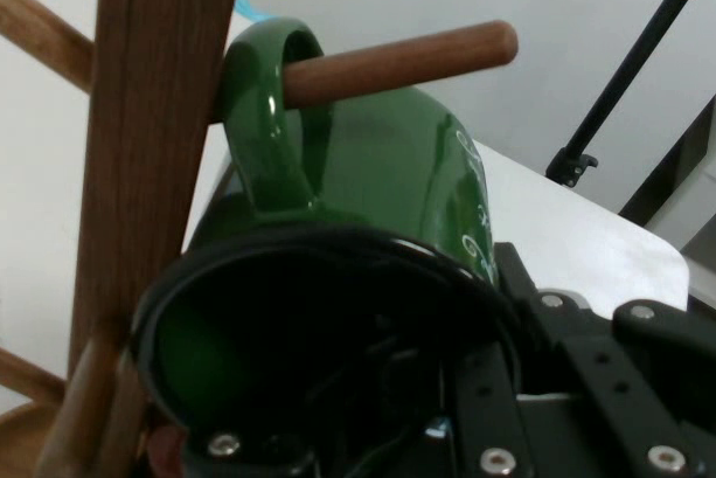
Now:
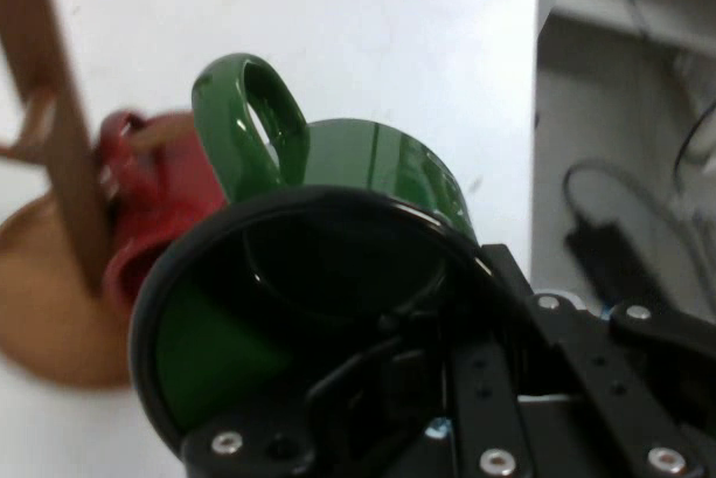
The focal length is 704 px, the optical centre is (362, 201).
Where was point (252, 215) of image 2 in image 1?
moved
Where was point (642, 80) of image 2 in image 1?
out of view
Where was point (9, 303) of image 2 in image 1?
out of view
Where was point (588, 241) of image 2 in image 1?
out of view
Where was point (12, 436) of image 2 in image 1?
out of view
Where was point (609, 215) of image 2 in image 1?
out of view
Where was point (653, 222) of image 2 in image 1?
out of view
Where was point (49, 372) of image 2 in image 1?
out of view
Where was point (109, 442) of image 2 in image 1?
out of view
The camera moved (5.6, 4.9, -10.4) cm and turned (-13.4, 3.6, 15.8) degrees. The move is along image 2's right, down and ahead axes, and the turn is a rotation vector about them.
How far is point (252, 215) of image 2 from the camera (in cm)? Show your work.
Match in image 1: it moved, so can't triangulate
Depth ≈ 13.7 cm
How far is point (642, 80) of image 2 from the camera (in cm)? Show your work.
Match in image 1: out of view, so can't triangulate
Depth ≈ 168.3 cm
